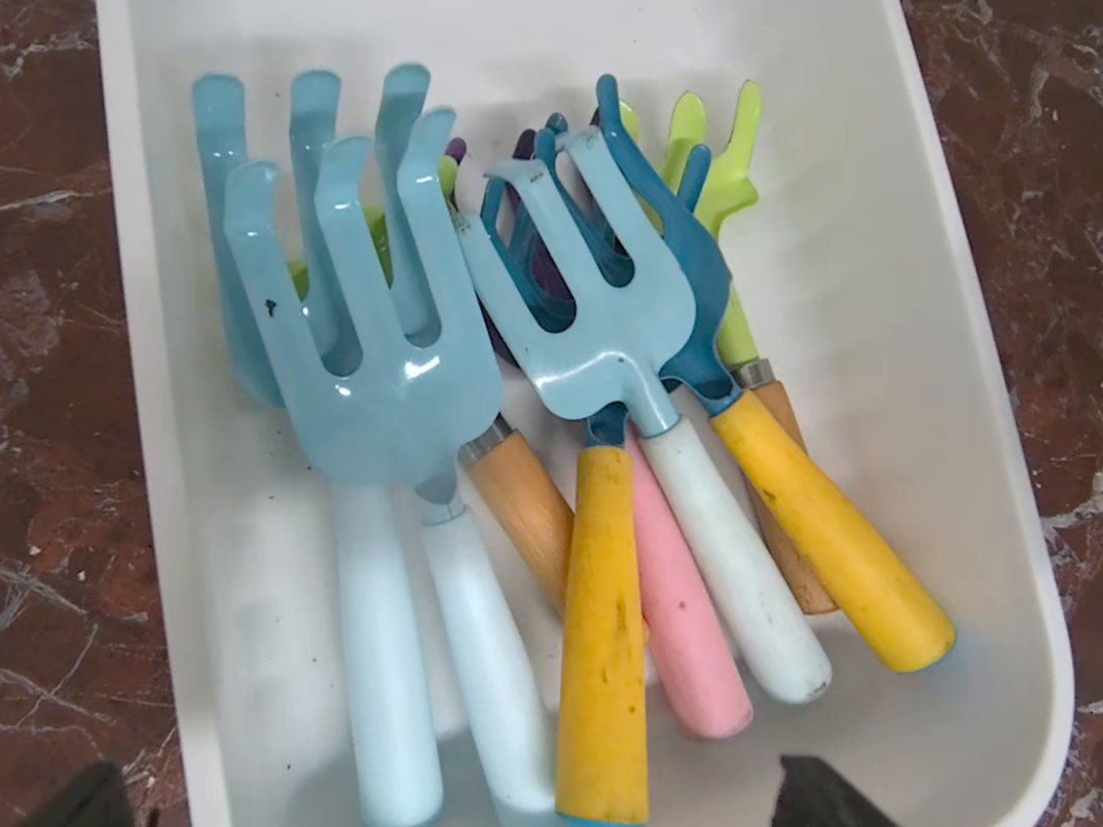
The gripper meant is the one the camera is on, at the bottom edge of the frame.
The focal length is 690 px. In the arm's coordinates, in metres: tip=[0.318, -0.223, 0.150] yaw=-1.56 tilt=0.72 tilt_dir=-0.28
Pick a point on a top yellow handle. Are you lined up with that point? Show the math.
Top yellow handle: pixel (605, 604)
Going straight down, the gripper lands at: (358, 673)
Offset right in the picture ~ 0.070 m
Offset up in the picture ~ 0.018 m
Picture right, in the arm's axes = (cos(yaw), sin(yaw)) = (cos(-1.56), sin(-1.56)) = (0.011, -1.000)
Picture up, in the arm's axes = (-sin(yaw), cos(yaw)) = (1.000, 0.011)
Move = offset right * picture right + offset up * picture up = 0.070 * (0.011, -1.000) + 0.018 * (1.000, 0.011) = (0.019, -0.070) m
Goal = tip + move = (0.318, -0.223) + (0.019, -0.070) = (0.337, -0.293) m
Length of the move = sqrt(0.019**2 + (-0.070)**2) = 0.073 m
Lined up (within 0.02 m)? 0.073 >= 0.02, so no
